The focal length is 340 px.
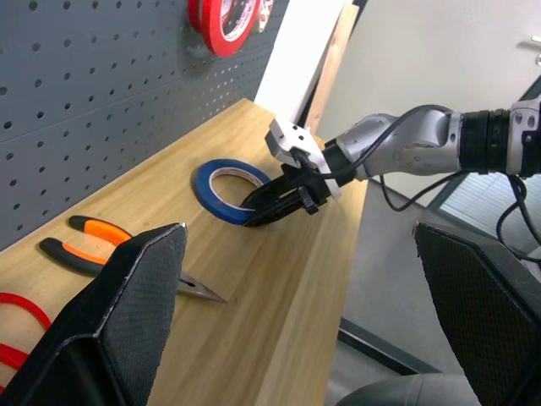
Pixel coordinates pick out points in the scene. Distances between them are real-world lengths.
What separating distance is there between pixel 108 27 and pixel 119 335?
27.2cm

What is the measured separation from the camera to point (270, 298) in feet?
1.07

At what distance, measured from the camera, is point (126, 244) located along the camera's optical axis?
0.255 ft

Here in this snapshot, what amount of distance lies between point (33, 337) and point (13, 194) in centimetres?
11.4

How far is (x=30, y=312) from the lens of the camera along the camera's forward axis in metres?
0.24

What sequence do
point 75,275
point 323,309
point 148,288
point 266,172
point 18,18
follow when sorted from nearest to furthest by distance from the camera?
point 148,288
point 18,18
point 75,275
point 323,309
point 266,172

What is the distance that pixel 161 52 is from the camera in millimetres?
337

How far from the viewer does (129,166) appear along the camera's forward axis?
15.33 inches

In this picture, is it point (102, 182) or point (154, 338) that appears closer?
point (154, 338)

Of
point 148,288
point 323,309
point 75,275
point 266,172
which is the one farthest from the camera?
point 266,172

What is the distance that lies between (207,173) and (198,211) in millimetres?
61

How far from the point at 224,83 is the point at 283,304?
0.38 m

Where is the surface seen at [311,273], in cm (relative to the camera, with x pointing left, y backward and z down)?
(-4.7, -36.9, 7.6)

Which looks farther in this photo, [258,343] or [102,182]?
[102,182]

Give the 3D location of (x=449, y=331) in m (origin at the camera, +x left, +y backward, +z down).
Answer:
(-0.047, -0.084, 0.032)

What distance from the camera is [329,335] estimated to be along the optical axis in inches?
12.71

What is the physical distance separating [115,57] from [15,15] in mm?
91

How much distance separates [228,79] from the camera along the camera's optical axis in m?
0.55

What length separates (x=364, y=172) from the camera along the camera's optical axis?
382 mm

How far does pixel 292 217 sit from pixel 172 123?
0.654 feet

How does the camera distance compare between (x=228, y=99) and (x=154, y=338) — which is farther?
(x=228, y=99)

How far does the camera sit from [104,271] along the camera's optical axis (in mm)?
69

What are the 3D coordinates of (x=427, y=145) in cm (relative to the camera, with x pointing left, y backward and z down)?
(-16.1, -33.4, -6.1)
